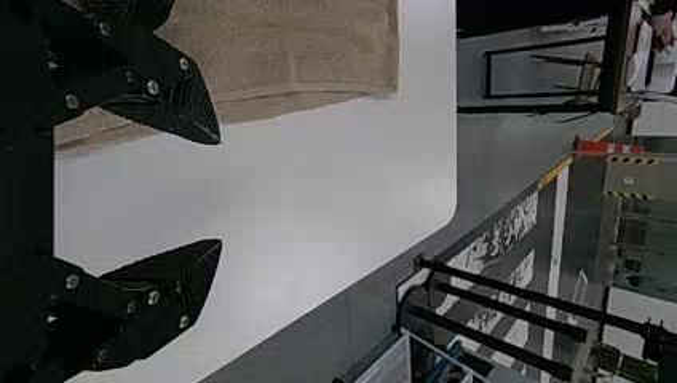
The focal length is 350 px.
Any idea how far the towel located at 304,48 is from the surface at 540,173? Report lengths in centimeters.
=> roughly 422.6 cm
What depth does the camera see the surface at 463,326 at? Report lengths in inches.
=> roughly 77.5 in
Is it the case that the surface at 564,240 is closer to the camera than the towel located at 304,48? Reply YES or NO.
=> NO
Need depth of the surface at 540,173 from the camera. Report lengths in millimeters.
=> roughly 3928 mm
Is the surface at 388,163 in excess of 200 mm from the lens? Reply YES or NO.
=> YES
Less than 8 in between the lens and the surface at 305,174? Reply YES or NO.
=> NO
